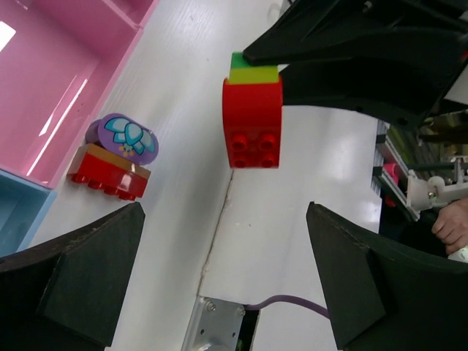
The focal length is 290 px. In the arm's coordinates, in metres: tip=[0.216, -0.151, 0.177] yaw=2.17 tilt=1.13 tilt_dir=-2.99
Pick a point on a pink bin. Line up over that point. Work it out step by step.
Pink bin: at (51, 80)
Where the gripper would land: (104, 205)
Gap right in the picture ≈ -0.051 m
Gap up in the picture ≈ 0.112 m
Picture right, in the arm's axes = (cos(yaw), sin(yaw)) = (cos(2.17), sin(2.17)) = (-0.564, 0.826)
Picture up, in the arm's axes = (-sin(yaw), cos(yaw)) = (-0.826, -0.564)
Move = gap right * picture right + gap up * picture up = -0.051 * (-0.564, 0.826) + 0.112 * (-0.826, -0.564) = (-0.064, -0.105) m
New position = tip + move = (0.216, -0.151) + (-0.064, -0.105) = (0.152, -0.256) m
Distance to move = sqrt((-0.064)^2 + (-0.105)^2) = 0.123 m
Lined up before the move (within 0.02 m)? 0.123 >= 0.02, so no
